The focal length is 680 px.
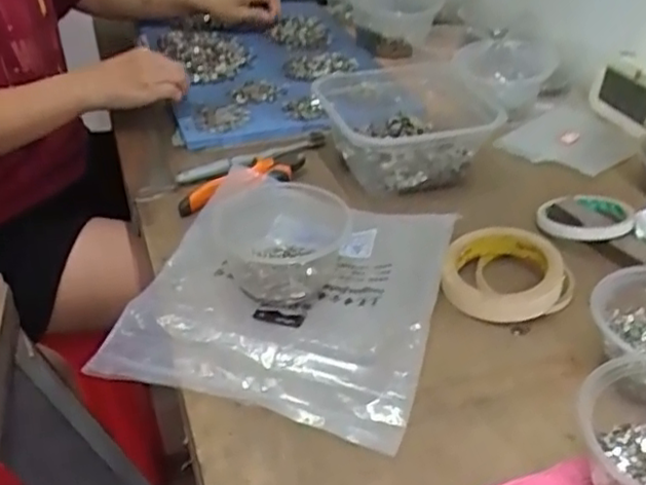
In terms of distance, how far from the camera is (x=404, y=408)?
1.557 ft

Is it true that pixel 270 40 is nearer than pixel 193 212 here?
No

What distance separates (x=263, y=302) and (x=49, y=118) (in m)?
0.37

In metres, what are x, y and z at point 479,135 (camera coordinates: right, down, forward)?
(0.158, -0.109, 0.692)

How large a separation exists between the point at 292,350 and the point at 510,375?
0.538 ft

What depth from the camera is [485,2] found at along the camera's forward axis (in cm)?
102.4

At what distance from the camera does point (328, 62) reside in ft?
3.08

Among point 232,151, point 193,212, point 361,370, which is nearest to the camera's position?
point 361,370

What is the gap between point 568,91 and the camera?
907mm

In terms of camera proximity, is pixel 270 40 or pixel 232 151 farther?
pixel 270 40

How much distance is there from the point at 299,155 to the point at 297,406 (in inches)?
13.20

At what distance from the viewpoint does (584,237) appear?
619mm

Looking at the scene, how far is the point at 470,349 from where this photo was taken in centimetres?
52.8

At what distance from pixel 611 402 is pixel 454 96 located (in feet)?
1.51

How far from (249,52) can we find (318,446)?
639 mm

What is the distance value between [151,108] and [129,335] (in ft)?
1.20

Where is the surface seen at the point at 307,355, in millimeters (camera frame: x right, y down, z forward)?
(-12, 85, 518)

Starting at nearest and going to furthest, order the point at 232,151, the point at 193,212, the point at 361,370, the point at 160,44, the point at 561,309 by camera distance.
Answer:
the point at 361,370
the point at 561,309
the point at 193,212
the point at 232,151
the point at 160,44

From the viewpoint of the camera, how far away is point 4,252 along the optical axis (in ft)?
2.91

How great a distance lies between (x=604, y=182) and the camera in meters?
0.72

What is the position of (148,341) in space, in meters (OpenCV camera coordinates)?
(-0.136, 0.077, 0.530)

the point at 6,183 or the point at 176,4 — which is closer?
the point at 6,183

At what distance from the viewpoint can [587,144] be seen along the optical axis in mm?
793
